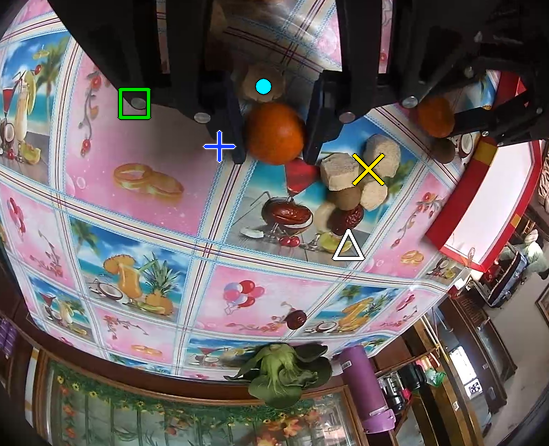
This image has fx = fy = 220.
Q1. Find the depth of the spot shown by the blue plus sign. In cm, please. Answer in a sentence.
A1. The distance from the camera to the spot shown by the blue plus sign is 12.1 cm.

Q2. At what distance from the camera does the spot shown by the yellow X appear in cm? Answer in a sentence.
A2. The distance between the lens and the spot shown by the yellow X is 14.7 cm.

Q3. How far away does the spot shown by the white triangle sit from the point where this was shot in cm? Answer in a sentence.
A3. Along the camera's viewing axis, the spot shown by the white triangle is 18.8 cm out.

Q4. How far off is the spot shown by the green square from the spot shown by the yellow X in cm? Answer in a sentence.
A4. A string stretched from the spot shown by the yellow X to the spot shown by the green square would measure 15.1 cm.

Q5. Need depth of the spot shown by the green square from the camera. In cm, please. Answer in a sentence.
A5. In camera coordinates, the spot shown by the green square has a depth of 6.1 cm.

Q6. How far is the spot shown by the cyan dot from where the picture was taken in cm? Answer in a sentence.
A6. The depth at the spot shown by the cyan dot is 9.3 cm.

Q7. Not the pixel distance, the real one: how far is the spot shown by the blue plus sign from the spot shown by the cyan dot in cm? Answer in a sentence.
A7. Measured point to point, the spot shown by the blue plus sign and the spot shown by the cyan dot are 4.6 cm apart.

